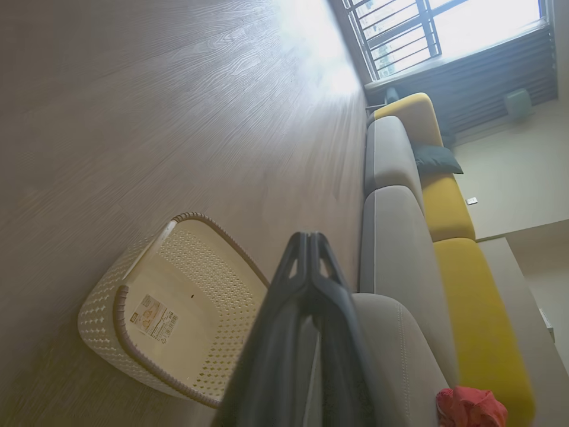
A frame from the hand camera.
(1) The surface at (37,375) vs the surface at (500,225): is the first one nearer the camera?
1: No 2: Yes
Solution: 2: Yes
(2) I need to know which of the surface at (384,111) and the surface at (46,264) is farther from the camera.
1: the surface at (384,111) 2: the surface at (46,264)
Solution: 1: the surface at (384,111)
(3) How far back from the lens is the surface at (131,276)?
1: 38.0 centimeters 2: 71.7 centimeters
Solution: 1: 38.0 centimeters
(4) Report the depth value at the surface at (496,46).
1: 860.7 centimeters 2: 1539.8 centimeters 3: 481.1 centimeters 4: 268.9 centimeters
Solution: 4: 268.9 centimeters
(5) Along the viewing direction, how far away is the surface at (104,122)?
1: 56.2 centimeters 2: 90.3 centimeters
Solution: 1: 56.2 centimeters
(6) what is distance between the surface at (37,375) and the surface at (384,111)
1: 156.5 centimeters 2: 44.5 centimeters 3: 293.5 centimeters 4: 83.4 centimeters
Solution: 3: 293.5 centimeters
